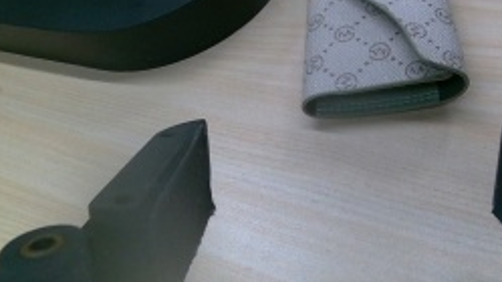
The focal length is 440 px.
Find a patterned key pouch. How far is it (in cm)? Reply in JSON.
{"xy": [384, 15], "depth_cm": 18.2}
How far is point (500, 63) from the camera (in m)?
0.184
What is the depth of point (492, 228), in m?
0.146
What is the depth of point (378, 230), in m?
0.155
